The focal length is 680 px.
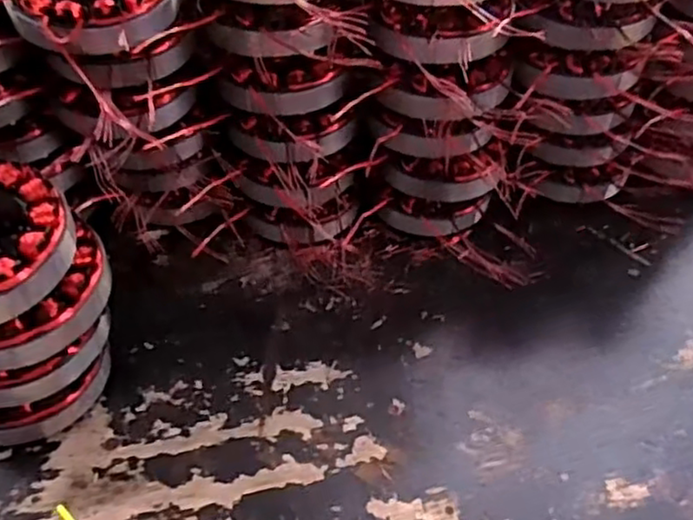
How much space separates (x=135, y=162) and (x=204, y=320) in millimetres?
107

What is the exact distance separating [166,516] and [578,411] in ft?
0.754

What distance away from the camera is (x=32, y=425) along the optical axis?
14.19 inches

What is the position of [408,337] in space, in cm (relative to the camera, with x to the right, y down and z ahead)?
(3.8, 4.7, 42.3)

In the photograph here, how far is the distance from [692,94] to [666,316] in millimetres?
151

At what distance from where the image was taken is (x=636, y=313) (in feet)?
1.441

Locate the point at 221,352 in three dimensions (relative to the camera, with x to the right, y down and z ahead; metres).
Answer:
(-0.075, 0.055, 0.415)

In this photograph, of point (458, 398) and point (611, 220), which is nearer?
point (458, 398)

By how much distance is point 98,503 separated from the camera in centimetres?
35.3

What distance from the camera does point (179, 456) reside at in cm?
37.1

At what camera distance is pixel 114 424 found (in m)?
0.381

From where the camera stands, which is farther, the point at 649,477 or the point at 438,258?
the point at 438,258

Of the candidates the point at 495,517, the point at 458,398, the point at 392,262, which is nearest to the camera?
the point at 495,517

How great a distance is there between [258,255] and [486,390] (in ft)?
0.563

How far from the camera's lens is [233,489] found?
361mm

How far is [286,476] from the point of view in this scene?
1.202 ft

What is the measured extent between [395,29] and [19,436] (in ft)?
0.973

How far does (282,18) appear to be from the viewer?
36.0 centimetres

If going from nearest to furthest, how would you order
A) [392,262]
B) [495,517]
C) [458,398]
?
[495,517]
[458,398]
[392,262]

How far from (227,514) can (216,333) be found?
111 mm

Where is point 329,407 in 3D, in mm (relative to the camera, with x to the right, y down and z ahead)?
(-10, 83, 392)

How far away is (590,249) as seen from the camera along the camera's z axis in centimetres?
46.8

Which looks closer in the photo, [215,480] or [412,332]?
[215,480]
